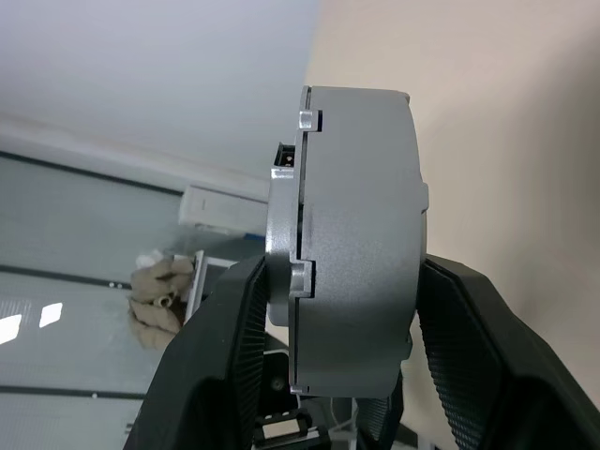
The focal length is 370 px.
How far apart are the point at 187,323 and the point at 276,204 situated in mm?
39

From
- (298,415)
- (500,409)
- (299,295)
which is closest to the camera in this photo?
(500,409)

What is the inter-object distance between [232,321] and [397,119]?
6.7 cm

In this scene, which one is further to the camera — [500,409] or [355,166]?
[355,166]

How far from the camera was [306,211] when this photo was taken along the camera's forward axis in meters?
0.09

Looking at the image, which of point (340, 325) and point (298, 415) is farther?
point (298, 415)

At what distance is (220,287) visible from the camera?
0.08m

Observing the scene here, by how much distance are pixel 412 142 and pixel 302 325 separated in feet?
0.17

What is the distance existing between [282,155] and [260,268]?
3.7cm

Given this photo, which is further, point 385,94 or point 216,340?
point 385,94

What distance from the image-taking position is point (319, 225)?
0.08 m

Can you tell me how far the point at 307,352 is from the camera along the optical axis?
9.2 cm

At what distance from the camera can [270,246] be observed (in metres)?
0.09

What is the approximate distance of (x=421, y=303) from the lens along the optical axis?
0.304 feet

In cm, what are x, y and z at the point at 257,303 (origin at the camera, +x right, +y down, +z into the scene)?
(-0.9, 1.8, 8.3)

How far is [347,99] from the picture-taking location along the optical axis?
103 mm

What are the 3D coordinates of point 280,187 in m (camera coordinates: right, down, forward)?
(-0.004, -0.009, 0.098)

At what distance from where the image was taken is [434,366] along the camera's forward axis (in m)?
0.09

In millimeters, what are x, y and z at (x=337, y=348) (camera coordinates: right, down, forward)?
(10, 30, 90)

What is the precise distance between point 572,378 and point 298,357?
0.06 m

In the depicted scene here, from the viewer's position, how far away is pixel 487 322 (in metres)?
0.07

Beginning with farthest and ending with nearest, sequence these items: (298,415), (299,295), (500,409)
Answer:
(298,415), (299,295), (500,409)
